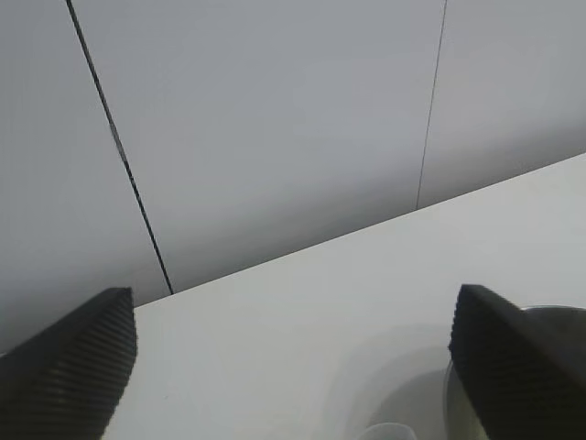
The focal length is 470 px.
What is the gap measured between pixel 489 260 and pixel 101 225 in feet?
1.524

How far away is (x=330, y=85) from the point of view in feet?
1.861

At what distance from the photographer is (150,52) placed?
0.455 m

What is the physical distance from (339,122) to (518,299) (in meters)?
0.297

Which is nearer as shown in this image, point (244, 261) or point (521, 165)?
point (244, 261)

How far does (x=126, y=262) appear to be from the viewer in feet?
1.883

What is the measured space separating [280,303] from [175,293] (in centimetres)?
13.0

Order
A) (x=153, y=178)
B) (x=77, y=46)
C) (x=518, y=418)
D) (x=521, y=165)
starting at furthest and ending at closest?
(x=521, y=165) > (x=153, y=178) > (x=77, y=46) > (x=518, y=418)

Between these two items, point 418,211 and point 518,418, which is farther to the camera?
point 418,211

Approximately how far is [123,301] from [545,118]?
31.66 inches

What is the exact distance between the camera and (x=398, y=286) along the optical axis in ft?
1.852

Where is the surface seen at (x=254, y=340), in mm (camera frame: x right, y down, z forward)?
(-48, 144, 514)

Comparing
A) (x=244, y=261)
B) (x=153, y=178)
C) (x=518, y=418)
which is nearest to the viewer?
(x=518, y=418)

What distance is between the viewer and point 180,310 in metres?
0.553

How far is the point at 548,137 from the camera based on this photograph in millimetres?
802

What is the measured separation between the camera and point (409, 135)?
0.668 metres

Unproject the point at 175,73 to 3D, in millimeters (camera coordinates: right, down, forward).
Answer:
(-124, -134, 476)

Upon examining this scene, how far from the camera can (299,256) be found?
2.015ft

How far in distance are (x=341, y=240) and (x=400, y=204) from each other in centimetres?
15.5

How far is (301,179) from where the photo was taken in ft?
2.057

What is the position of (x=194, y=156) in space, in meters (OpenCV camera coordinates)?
(-0.118, -0.059, 0.538)

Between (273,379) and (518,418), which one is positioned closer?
(518,418)

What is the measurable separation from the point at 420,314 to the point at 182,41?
0.382 meters
